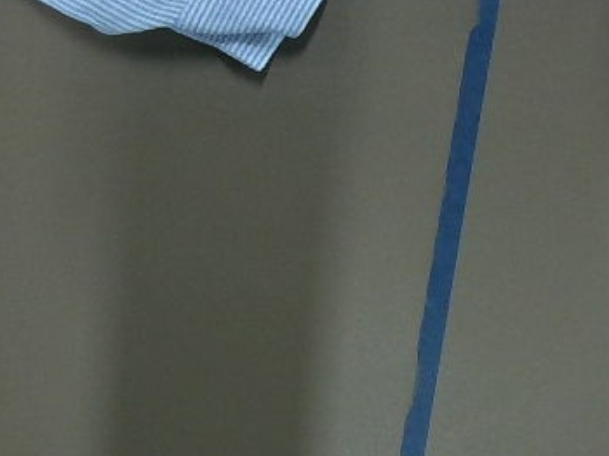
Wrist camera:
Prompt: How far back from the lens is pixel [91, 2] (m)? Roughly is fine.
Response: Looks like 0.32 meters.

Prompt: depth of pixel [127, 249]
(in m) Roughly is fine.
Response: The camera is 0.34 meters from pixel [127, 249].

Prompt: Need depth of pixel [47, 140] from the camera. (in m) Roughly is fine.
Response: It's about 0.34 meters away.

